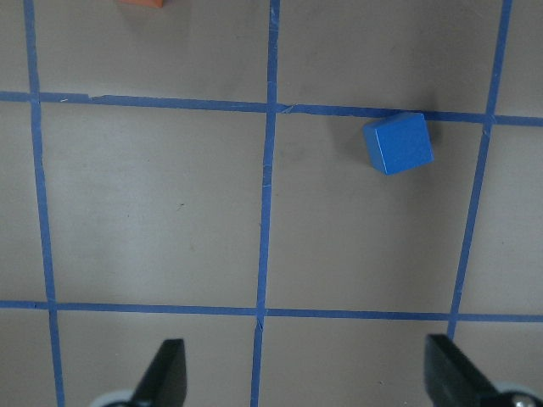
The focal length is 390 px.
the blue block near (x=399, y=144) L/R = right
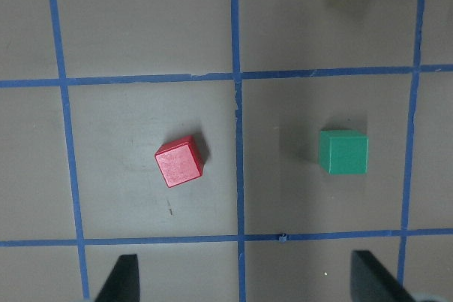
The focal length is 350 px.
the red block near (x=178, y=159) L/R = left
